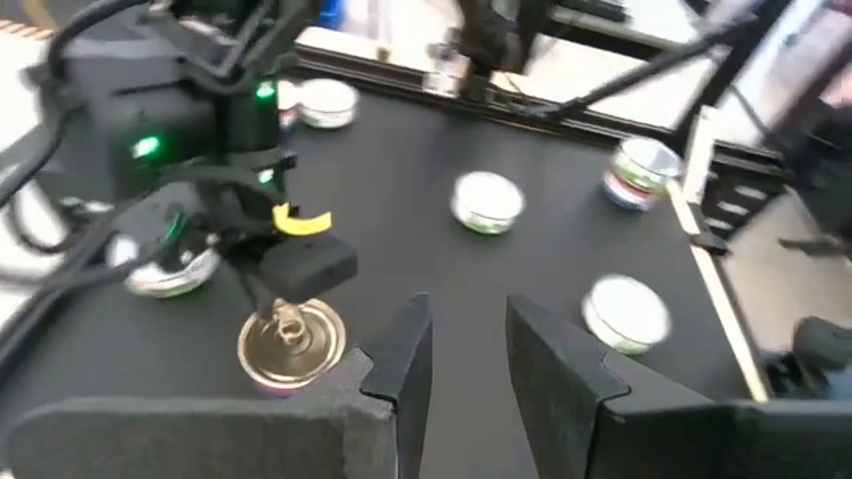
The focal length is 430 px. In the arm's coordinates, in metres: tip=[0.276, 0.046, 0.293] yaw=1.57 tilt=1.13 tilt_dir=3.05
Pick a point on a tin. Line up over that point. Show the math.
Tin: pixel (290, 345)
Where the gripper would land: below the image
Gap right in the image ~ -0.093 m
Gap up in the image ~ 0.153 m
Image right, in the arm's axes = (cos(yaw), sin(yaw)) = (cos(1.57), sin(1.57)) = (0.001, 1.000)
Image up, in the arm's axes = (-sin(yaw), cos(yaw)) = (-1.000, 0.001)
Move = gap right * image right + gap up * image up = -0.093 * (0.001, 1.000) + 0.153 * (-1.000, 0.001) = (-0.153, -0.093) m
Goal = tip + move = (0.276, 0.046) + (-0.153, -0.093) = (0.123, -0.047) m
Length of the move = sqrt((-0.153)**2 + (-0.093)**2) = 0.179 m
Lined up before moving (within 0.02 m)? 0.179 >= 0.02, so no
